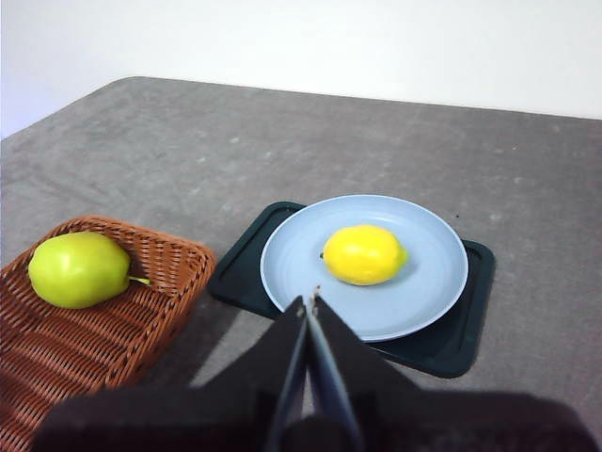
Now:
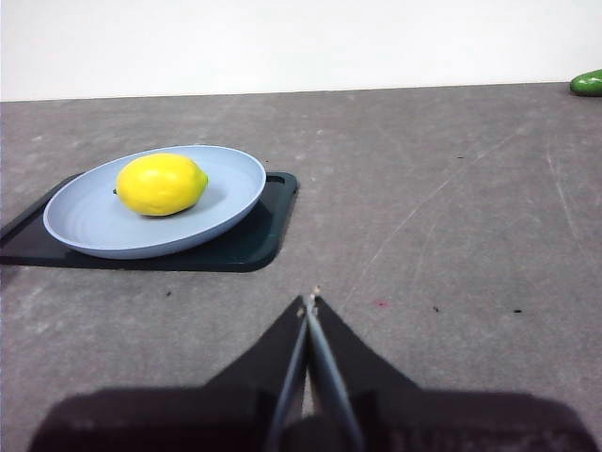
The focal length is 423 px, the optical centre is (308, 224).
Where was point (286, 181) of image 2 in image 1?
[483, 258]
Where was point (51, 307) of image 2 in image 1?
hidden
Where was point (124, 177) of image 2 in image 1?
[332, 246]
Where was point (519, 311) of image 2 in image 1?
out of view
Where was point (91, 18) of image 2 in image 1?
[290, 15]
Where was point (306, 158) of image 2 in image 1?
[502, 221]
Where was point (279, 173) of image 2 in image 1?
[475, 245]
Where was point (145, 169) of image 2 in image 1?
[354, 245]
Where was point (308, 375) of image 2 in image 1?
on the gripper
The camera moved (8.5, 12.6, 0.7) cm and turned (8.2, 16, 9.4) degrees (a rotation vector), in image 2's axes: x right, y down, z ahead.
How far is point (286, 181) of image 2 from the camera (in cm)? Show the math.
Match in image 1: (483, 258)
Lens distortion: small
With the camera's turn undone = (483, 258) rotated by (-8.2, -16, -9.4) degrees = (366, 297)
Shift in y = 297 − 181 = 116 px
Pixels from centre = 297 − 224 = 73 px
Depth = (focal length × move down − pixels from centre × move ahead) ÷ shift = (423 × 12.6 − 73 × 0.7) ÷ 116 = (5329.8 − 51.1) ÷ 116 = 5278.7 ÷ 116 = 45.5 cm
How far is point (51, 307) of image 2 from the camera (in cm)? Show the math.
Match in image 1: hidden, so can't triangulate
Estimated depth ≈ 32.3 cm
